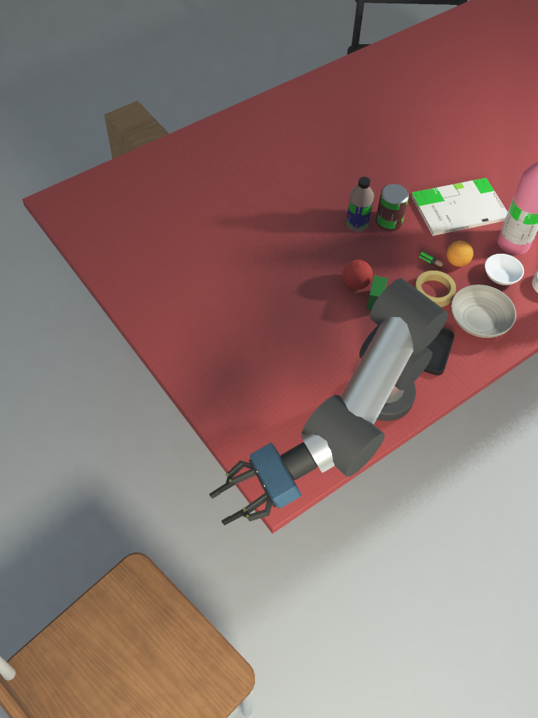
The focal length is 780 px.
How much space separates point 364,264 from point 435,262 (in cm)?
21.1

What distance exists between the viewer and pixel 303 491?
1.695 m

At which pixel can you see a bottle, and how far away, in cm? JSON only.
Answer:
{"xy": [360, 206], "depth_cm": 204.1}

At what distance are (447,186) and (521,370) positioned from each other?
0.901m

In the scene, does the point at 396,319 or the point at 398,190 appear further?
the point at 398,190

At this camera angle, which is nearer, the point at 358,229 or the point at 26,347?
the point at 358,229

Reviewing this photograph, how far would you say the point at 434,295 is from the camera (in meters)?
2.006

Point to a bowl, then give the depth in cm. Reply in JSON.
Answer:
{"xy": [504, 269], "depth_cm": 205.5}

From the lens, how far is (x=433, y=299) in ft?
6.454

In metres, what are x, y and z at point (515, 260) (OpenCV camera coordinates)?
(0.642, -0.256, 2.042)

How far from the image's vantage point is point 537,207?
1.943 metres

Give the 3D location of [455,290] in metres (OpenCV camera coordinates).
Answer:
(0.473, -0.173, 1.985)

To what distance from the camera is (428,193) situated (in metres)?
2.192

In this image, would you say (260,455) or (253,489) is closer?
(260,455)

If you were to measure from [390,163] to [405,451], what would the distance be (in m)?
0.951

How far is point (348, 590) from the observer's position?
235.7cm

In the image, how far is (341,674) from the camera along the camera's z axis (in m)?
2.224

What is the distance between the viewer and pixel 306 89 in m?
2.451

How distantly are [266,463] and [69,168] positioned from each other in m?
2.270
